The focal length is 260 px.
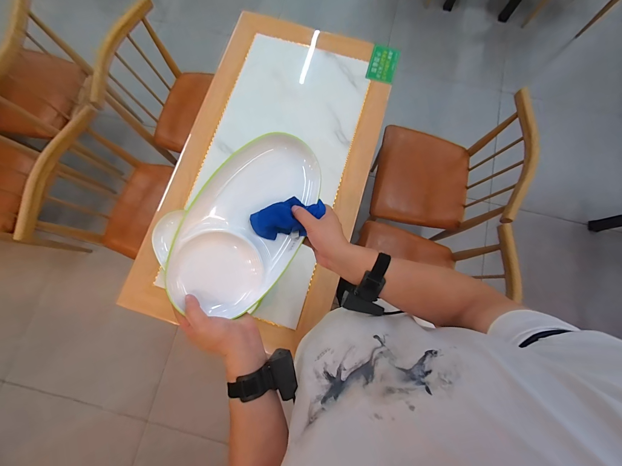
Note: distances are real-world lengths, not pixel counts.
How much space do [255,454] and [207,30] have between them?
7.230ft

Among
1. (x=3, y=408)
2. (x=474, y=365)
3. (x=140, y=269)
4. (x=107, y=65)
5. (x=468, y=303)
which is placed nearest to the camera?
(x=474, y=365)

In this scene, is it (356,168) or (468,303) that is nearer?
(468,303)

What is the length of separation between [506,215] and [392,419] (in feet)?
2.823

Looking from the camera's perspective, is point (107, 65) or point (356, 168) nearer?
point (356, 168)

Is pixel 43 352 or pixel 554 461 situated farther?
pixel 43 352

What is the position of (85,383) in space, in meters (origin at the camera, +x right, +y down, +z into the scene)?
(-1.166, 0.777, 1.361)

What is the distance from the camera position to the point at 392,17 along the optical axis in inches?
74.70

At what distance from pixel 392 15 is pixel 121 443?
3081 millimetres

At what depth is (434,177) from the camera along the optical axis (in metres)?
1.188

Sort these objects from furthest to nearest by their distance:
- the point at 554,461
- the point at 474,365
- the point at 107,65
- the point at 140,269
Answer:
the point at 107,65 → the point at 140,269 → the point at 474,365 → the point at 554,461

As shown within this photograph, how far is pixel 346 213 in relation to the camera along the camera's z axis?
0.828 metres

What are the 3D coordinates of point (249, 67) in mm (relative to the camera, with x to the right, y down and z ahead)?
(-208, -564, 896)

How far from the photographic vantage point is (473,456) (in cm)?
18.2

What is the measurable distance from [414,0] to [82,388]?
3089mm

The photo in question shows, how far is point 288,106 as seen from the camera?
0.871 m

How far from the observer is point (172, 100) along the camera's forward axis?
1.211m

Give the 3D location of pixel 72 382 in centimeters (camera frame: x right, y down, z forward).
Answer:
(-121.7, 76.5, 134.7)

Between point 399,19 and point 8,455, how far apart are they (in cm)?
325.3

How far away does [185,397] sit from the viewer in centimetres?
142.9

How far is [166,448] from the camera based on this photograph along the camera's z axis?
1.340 m

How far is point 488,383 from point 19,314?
2000 mm

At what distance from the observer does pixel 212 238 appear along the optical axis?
1.446 ft
